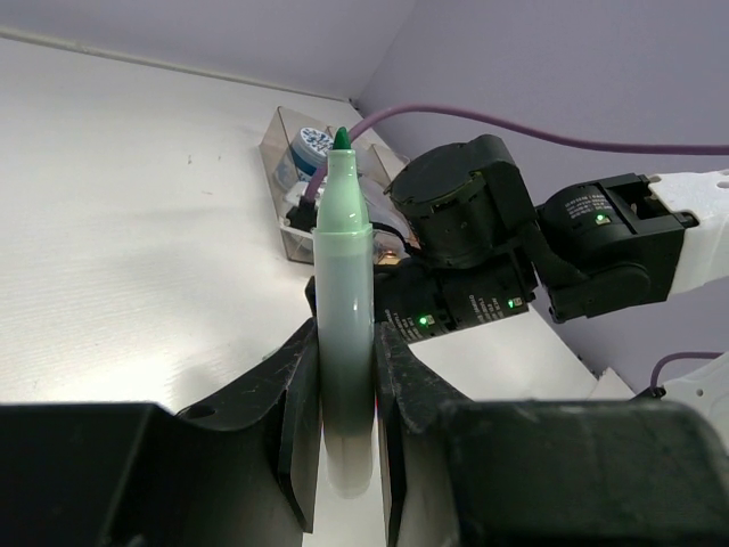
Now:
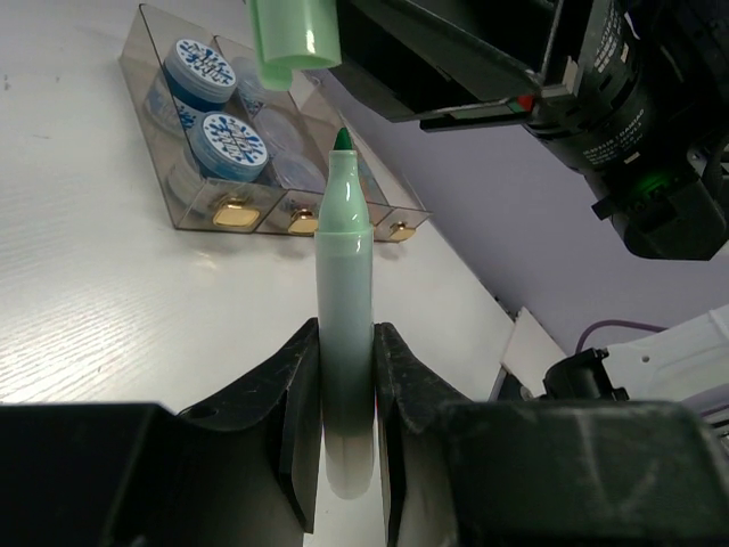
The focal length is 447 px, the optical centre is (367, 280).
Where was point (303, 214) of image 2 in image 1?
[388, 255]
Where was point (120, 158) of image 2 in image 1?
[254, 210]
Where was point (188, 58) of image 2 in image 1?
[308, 139]
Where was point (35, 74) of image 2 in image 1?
[206, 155]
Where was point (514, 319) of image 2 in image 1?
[598, 377]
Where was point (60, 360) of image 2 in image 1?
[204, 335]
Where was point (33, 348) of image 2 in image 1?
[188, 324]
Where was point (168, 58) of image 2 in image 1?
[294, 140]
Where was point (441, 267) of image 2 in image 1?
[518, 319]
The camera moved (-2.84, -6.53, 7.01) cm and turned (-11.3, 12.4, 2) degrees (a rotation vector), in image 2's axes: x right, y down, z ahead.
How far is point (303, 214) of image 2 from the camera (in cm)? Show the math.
In image 1: (388, 255)
Lens distortion: small
With the camera's turn undone = (388, 255) rotated by (11.3, -12.4, -2) degrees = (287, 164)
Shift in y = 164 − 214 = -50 px
Pixels from centre = 164 − 280 = -116 px
Depth = (focal length × move down − pixels from centre × move ahead) ÷ shift = (447 × (-6.53) − (-116) × 7.01) ÷ (-50) = (-2918.91 − (-813.16)) ÷ (-50) = -2105.75 ÷ (-50) = 42.1 cm
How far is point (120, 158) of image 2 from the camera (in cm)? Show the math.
In image 1: (254, 210)
Lens distortion: small
With the camera's turn undone = (254, 210) rotated by (11.3, -12.4, -2) degrees = (129, 111)
Shift in y = 111 − 158 = -47 px
Pixels from centre = 111 − 280 = -169 px
Depth = (focal length × move down − pixels from centre × move ahead) ÷ shift = (447 × (-6.53) − (-169) × 7.01) ÷ (-47) = (-2918.91 − (-1184.69)) ÷ (-47) = -1734.22 ÷ (-47) = 36.9 cm
